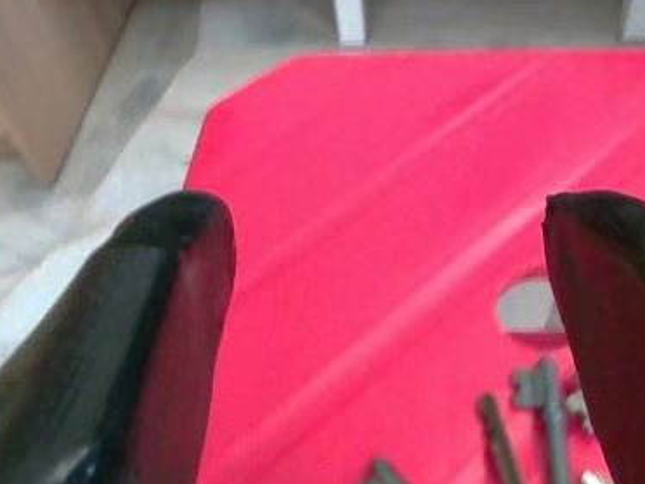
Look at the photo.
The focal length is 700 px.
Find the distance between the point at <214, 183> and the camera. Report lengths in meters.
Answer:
0.259
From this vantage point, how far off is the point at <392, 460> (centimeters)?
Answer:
19.8
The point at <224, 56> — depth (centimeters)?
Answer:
101.9
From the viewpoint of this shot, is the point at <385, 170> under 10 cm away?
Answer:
no
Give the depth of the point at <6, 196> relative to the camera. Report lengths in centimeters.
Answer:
90.7
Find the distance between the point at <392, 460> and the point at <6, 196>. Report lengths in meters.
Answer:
0.833
